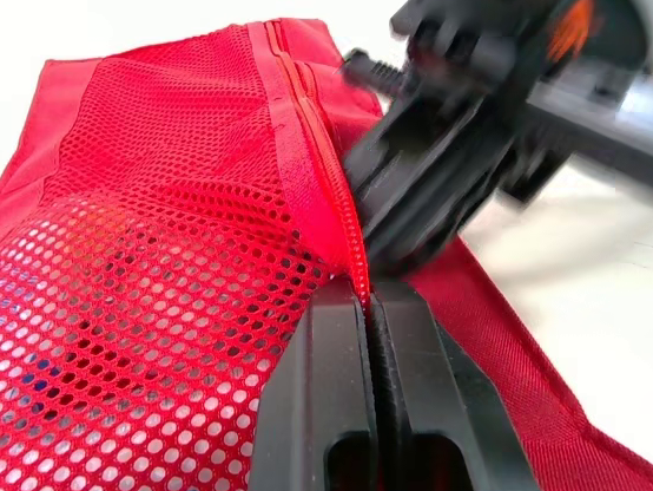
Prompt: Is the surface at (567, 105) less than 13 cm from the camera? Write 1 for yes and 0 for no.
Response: 1

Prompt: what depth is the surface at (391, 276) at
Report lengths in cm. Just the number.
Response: 11.0

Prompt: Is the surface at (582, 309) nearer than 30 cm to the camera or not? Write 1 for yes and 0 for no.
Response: 1

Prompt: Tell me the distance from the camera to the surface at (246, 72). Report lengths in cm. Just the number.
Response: 18.2

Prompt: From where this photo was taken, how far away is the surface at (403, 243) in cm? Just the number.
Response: 10.5

